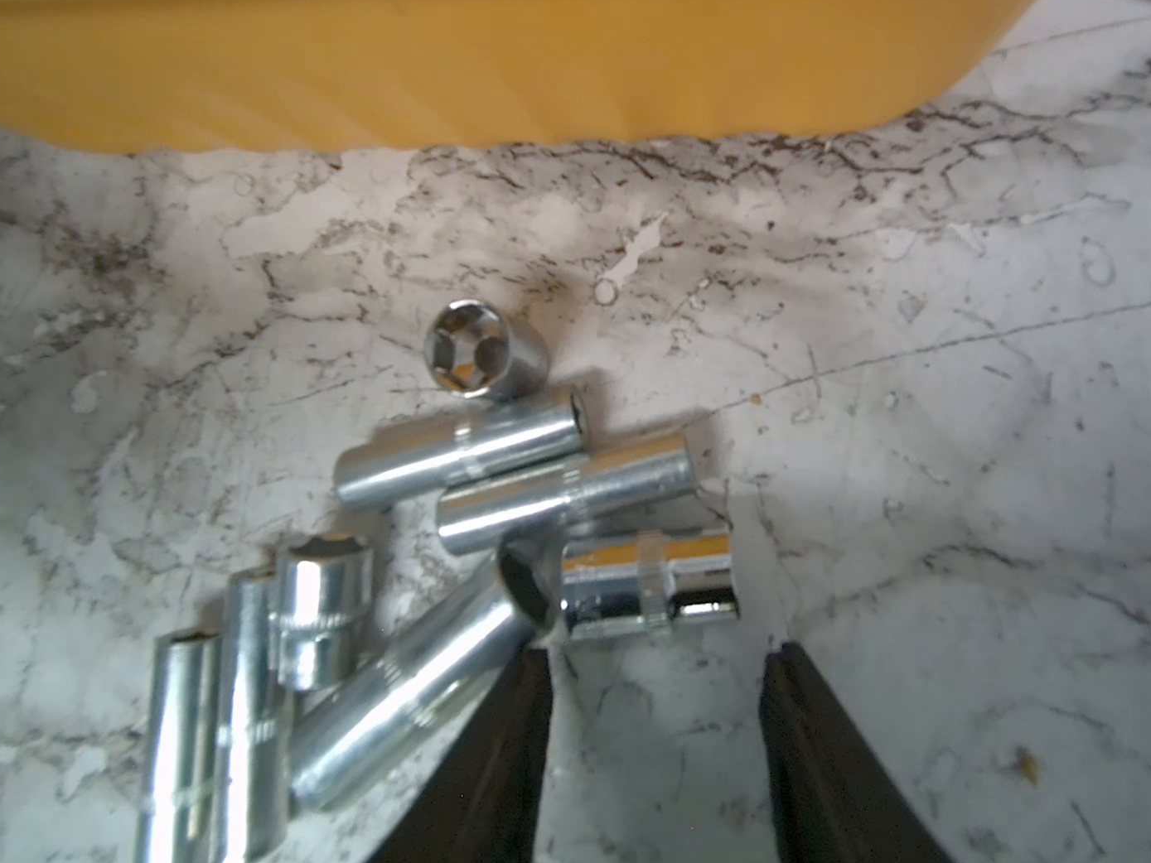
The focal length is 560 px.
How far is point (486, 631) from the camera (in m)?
0.093
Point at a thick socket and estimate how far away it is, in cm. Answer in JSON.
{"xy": [424, 455], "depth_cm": 10.8}
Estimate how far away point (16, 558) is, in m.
0.121
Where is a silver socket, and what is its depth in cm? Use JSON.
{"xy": [181, 730], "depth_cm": 10.3}
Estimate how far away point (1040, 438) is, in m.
0.102
